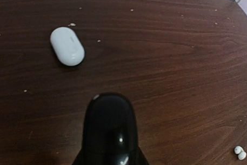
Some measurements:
Ignoring sideways offset, the white case at (x=67, y=46) is ahead of the fingertips along the tool axis by 17.4cm.
To point straight at the likely black case at (x=109, y=140), the robot's hand shifts in its camera picture up.
Centering the claw on the white earbuds at (x=240, y=153) means moving it 23.6cm to the right and 16.6cm down.
Laterally, the white case at (x=67, y=46) lies away from the gripper tips by 6.1cm to the left.
Only counting the approach direction, the white earbuds at (x=240, y=153) are forward of the fingertip plane by 8.8cm.
